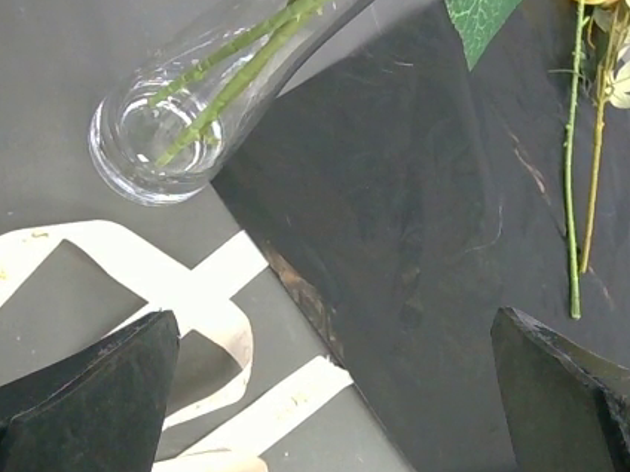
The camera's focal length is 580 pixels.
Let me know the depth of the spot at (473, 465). About 15.6 inches
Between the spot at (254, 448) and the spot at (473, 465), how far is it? About 6.6 inches
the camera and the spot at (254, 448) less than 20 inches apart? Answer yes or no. Yes
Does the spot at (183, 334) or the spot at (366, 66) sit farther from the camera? The spot at (366, 66)
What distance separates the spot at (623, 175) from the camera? About 23.2 inches
